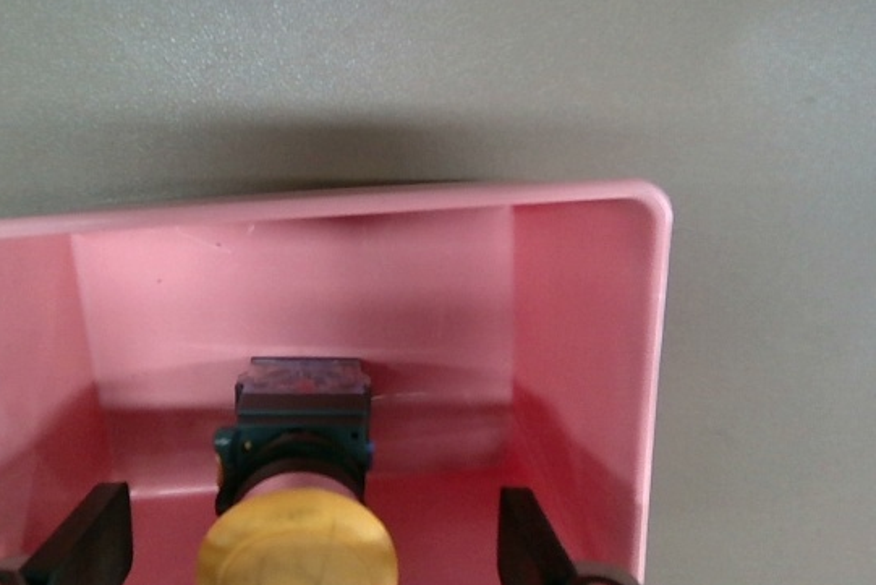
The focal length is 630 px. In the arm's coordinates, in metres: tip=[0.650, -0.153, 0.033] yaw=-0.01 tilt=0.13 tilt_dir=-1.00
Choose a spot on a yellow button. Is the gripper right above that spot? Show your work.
Yellow button: pixel (295, 580)
Where the gripper would land: (320, 503)
Error right in the picture ~ -0.005 m
Error up in the picture ~ 0.013 m (measured parallel to the ground, though from here the point appears below the landing spot)
Picture right, in the arm's axes = (cos(yaw), sin(yaw)) = (cos(-0.01), sin(-0.01)) = (1.000, -0.010)
Picture up, in the arm's axes = (-sin(yaw), cos(yaw)) = (0.010, 1.000)
Move = error right * picture right + error up * picture up = -0.005 * (1.000, -0.010) + 0.013 * (0.010, 1.000) = (-0.005, 0.013) m
Goal = tip + move = (0.650, -0.153) + (-0.005, 0.013) = (0.645, -0.140) m
Distance to move = sqrt((-0.005)**2 + 0.013**2) = 0.014 m
Lined up (within 0.02 m)? 0.014 < 0.02, so yes
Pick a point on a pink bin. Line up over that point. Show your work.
Pink bin: pixel (585, 354)
Where the gripper would land: (320, 503)
Error right in the picture ~ 0.066 m
Error up in the picture ~ 0.041 m
Picture right, in the arm's axes = (cos(yaw), sin(yaw)) = (cos(-0.01), sin(-0.01)) = (1.000, -0.010)
Picture up, in the arm's axes = (-sin(yaw), cos(yaw)) = (0.010, 1.000)
Move = error right * picture right + error up * picture up = 0.066 * (1.000, -0.010) + 0.041 * (0.010, 1.000) = (0.066, 0.040) m
Goal = tip + move = (0.650, -0.153) + (0.066, 0.040) = (0.716, -0.113) m
Distance to move = sqrt(0.066**2 + 0.040**2) = 0.077 m
Lined up before the move (within 0.02 m)? 0.077 >= 0.02, so no
